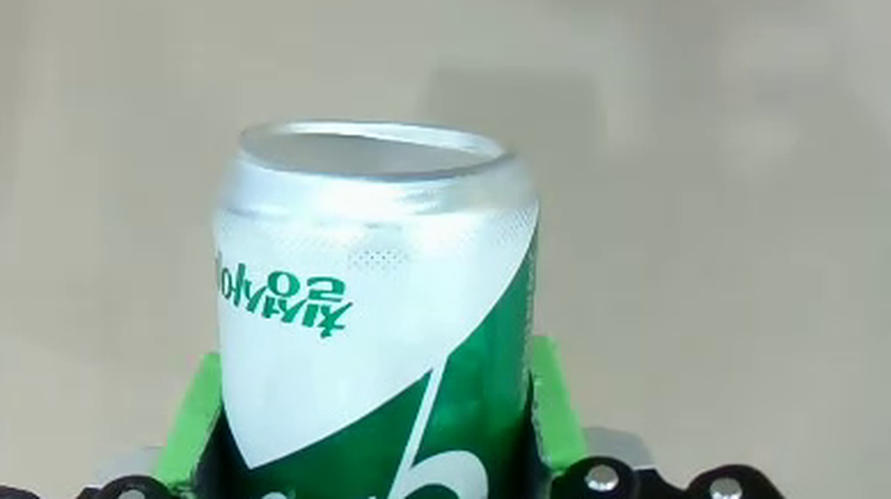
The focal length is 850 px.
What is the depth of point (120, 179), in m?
0.296
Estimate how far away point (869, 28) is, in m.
0.223
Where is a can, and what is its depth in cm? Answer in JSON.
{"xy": [379, 243], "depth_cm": 10.9}
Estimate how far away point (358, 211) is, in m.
0.109
